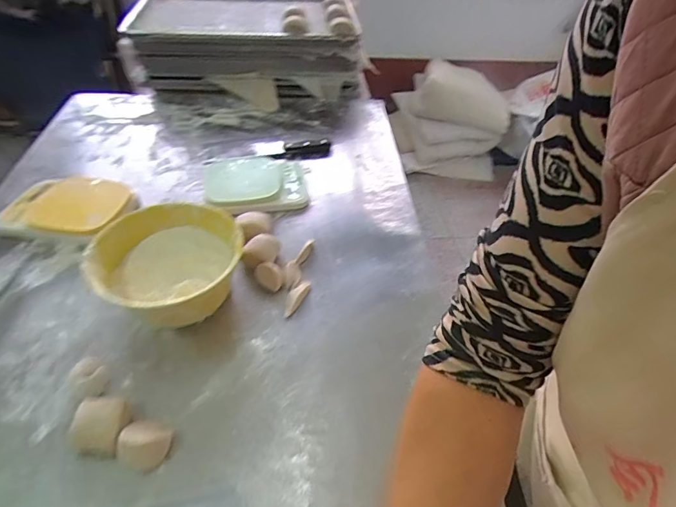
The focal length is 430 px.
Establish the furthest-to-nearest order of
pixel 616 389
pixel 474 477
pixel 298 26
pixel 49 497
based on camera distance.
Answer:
pixel 298 26, pixel 49 497, pixel 474 477, pixel 616 389

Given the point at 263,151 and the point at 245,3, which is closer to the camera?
the point at 263,151

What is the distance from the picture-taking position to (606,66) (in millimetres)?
188

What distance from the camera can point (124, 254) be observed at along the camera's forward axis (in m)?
0.664

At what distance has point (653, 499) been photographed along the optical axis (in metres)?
0.188

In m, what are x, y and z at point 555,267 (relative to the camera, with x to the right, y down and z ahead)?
(0.120, 0.008, 0.226)

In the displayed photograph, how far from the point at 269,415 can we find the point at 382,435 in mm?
143

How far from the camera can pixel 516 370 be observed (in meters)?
0.279

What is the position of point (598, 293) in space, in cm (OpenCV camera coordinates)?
(12.5, 1.9, 19.6)

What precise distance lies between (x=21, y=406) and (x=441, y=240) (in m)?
1.587

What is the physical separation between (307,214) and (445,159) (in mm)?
1606

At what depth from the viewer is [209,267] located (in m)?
0.653

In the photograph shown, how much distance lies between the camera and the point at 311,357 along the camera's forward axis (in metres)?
0.602

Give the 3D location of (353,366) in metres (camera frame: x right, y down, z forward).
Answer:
(0.023, 0.158, 0.596)

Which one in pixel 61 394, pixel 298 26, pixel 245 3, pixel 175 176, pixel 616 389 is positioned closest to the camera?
pixel 616 389

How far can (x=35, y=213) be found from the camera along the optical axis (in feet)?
2.489

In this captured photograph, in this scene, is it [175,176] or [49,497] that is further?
[175,176]

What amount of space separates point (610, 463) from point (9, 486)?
58.3cm

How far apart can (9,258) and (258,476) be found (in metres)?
0.551

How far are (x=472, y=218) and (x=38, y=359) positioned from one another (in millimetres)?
1757

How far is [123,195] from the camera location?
79.0 cm

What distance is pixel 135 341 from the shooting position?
61.4 centimetres

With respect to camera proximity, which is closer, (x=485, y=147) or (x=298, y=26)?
(x=298, y=26)
